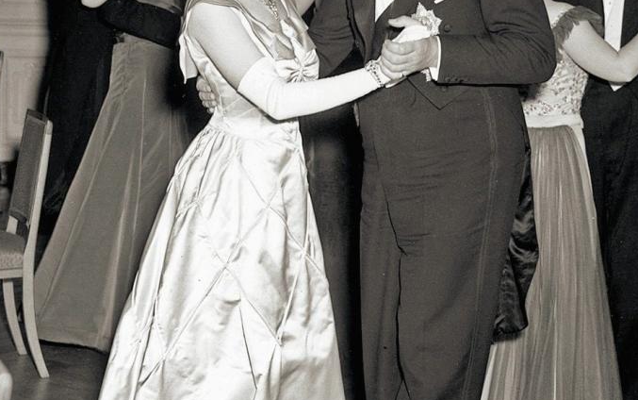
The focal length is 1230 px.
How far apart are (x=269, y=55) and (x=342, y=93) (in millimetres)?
331

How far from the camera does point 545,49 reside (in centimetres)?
248

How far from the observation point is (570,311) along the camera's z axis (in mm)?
3304

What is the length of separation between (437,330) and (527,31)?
2.09 feet

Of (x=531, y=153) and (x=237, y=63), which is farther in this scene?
(x=531, y=153)

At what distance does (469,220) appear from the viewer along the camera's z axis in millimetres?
2562

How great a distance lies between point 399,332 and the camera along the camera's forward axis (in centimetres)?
261

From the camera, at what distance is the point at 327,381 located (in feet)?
8.92

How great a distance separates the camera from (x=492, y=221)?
2589 millimetres

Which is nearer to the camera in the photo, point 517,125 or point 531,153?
point 517,125

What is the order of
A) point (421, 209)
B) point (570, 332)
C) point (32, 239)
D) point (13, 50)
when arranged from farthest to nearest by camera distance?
point (13, 50) > point (32, 239) > point (570, 332) > point (421, 209)

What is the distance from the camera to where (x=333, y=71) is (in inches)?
115

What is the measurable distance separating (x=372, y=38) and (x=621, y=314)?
1454 millimetres

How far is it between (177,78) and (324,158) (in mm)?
609

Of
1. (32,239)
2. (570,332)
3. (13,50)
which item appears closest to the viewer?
(570,332)

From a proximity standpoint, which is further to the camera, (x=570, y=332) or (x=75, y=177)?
(x=75, y=177)

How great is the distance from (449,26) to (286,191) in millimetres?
514

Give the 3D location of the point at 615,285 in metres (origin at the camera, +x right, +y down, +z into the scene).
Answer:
(0.86, 0.25, 3.65)

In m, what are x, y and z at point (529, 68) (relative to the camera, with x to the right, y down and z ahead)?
(0.41, -0.26, 2.46)

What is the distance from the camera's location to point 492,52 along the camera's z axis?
7.93ft

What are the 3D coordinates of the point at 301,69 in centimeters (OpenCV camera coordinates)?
(-4, -29, 276)

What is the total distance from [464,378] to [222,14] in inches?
36.3

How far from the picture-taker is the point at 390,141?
102 inches
